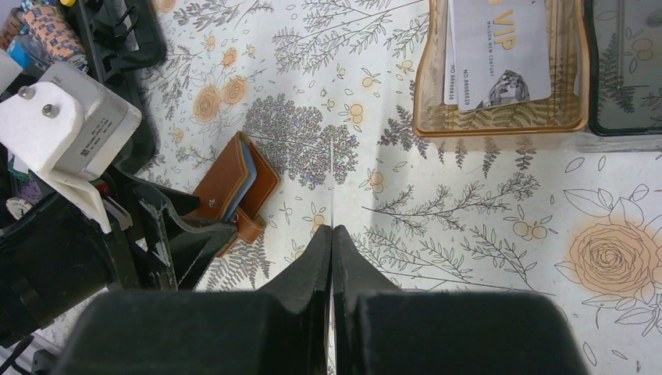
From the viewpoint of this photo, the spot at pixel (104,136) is 15.8 centimetres away.
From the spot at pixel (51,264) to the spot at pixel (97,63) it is 29.6 centimetres.
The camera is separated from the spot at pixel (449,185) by 23.9 centimetres.
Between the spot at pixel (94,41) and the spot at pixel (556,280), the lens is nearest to the spot at pixel (556,280).
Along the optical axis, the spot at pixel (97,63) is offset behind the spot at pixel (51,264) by 20.1 centimetres.
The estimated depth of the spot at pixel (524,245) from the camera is 21.4 centimetres.
